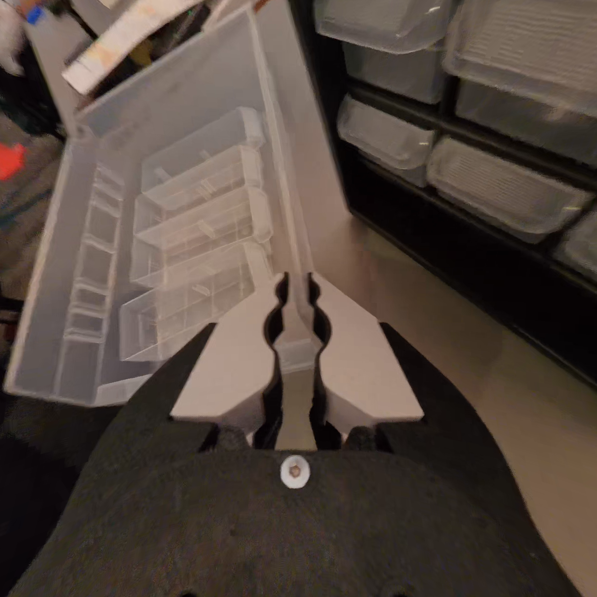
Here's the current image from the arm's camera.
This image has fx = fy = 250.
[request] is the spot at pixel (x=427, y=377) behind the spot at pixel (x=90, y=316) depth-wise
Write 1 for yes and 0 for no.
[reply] 0
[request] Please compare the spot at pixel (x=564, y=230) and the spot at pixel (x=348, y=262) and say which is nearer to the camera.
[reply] The spot at pixel (x=564, y=230)
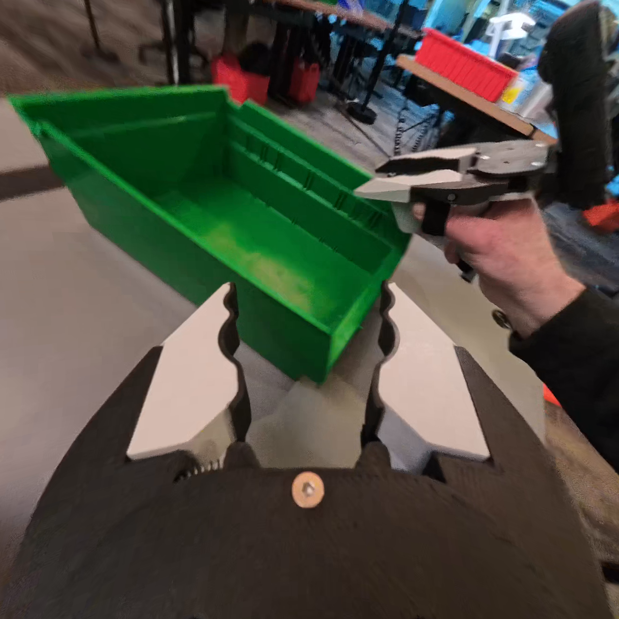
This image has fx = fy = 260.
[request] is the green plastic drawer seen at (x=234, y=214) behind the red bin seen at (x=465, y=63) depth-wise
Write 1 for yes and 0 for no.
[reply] 0
